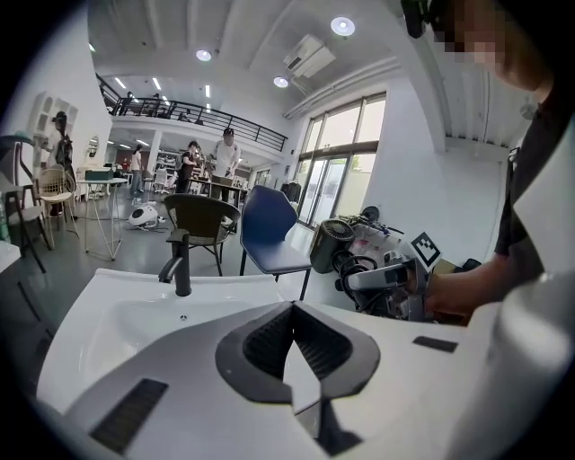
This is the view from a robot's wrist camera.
Let me know the depth of pixel column 371, row 152.
[a] 8.7 feet
[b] 4.5 feet
Answer: a
How far back from the lens is the hair dryer at column 330, row 244?
[a] 0.2 feet
[b] 0.1 feet
[c] 0.4 feet
[d] 0.8 feet
Answer: d
Measure the dark faucet at column 180, row 269 to the hair dryer at column 330, row 244, straight line.
[a] 1.1 feet
[b] 0.3 feet
[c] 0.6 feet
[d] 0.2 feet
Answer: a
